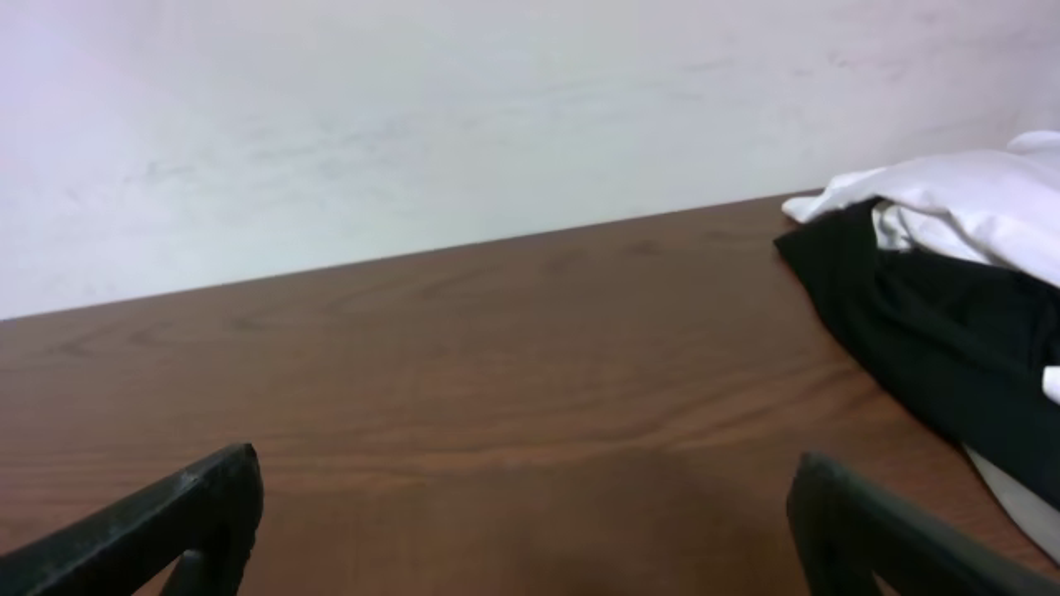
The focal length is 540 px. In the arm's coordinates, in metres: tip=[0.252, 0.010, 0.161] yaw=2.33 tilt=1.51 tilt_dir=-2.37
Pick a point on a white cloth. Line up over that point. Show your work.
White cloth: pixel (978, 201)
Where the gripper would land: below the picture
Error right in the picture ≈ 0.273 m
Error up in the picture ≈ 0.262 m
Picture right, in the arm's axes = (cos(yaw), sin(yaw)) = (cos(2.33), sin(2.33)) = (-0.688, 0.725)
Picture up, in the arm's axes = (-sin(yaw), cos(yaw)) = (-0.725, -0.688)
Move = error right × picture right + error up × picture up = 0.273 × (-0.688, 0.725) + 0.262 × (-0.725, -0.688) = (-0.378, 0.018) m
New position = tip + move = (0.252, 0.010) + (-0.378, 0.018) = (-0.126, 0.028) m
Length of the move = √((-0.378)² + 0.018²) = 0.378 m
Already lined up (within 0.02 m)? 0.378 ≥ 0.02, so no
